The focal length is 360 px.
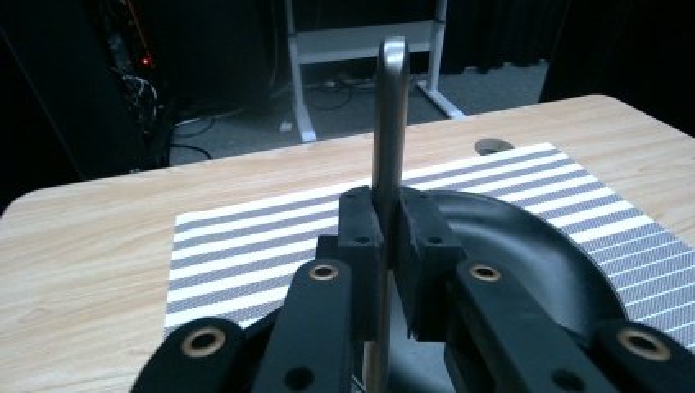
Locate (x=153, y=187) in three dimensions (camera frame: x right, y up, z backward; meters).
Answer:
(-0.219, 0.011, -0.396)

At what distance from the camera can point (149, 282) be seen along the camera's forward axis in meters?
0.30

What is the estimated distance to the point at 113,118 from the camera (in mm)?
1223

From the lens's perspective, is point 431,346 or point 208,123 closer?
point 431,346

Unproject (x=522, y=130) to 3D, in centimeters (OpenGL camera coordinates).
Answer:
(23.1, 9.0, -47.2)

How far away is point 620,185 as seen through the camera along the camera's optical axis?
38.2 centimetres

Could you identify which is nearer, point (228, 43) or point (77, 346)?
point (77, 346)

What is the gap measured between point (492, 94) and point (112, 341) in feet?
6.79

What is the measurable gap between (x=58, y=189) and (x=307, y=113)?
1410 mm

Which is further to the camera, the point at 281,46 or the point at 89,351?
the point at 281,46

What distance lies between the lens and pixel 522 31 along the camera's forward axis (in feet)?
6.97

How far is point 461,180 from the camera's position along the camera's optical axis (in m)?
0.39

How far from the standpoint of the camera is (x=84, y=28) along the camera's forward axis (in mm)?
1051

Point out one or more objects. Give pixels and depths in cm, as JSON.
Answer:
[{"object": "slim grey metal utensil handle", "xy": [390, 121], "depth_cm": 9.0}]

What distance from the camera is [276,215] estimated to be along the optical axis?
0.36m

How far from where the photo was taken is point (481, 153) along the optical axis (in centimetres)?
43.3

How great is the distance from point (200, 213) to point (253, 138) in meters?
1.35

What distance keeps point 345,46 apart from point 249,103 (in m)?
0.53
